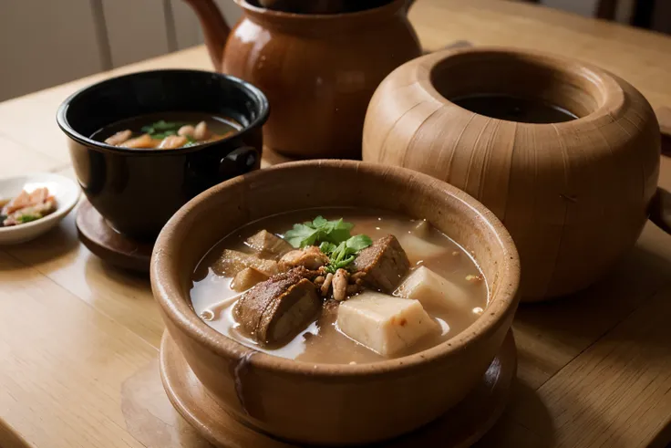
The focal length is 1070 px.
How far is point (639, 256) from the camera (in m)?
0.68
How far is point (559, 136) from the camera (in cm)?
58.9
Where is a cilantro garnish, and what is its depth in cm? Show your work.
Pixel: (329, 240)
Opposite edges: (288, 231), (367, 246)
Apparent span = √((367 - 288)² + (246 - 231)²) = 80 px
Actual span ≈ 4.5 cm
Distance from the camera = focal length × actual span / apparent span = 1070 × 4.5 / 80 = 60.2 cm
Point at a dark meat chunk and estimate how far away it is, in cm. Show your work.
Pixel: (278, 307)
Opposite edges: (241, 328), (315, 287)
Apparent span = √((315 - 241)² + (328 - 287)²) = 85 px
Actual span ≈ 4.2 cm
Distance from the camera = focal length × actual span / apparent span = 1070 × 4.2 / 85 = 52.9 cm
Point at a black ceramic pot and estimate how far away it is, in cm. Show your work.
Pixel: (159, 171)
Opposite edges: (77, 172), (266, 107)
Apparent span = √((266 - 77)² + (172 - 107)²) = 200 px
Actual span ≈ 12.2 cm
Distance from the camera = focal length × actual span / apparent span = 1070 × 12.2 / 200 = 65.3 cm
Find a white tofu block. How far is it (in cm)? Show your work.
Pixel: (384, 322)
Opposite edges: (338, 316), (438, 328)
Apparent span = √((438 - 338)² + (328 - 316)²) = 101 px
Actual span ≈ 5.0 cm
Distance from the camera = focal length × actual span / apparent span = 1070 × 5.0 / 101 = 53.0 cm
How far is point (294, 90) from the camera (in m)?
0.74
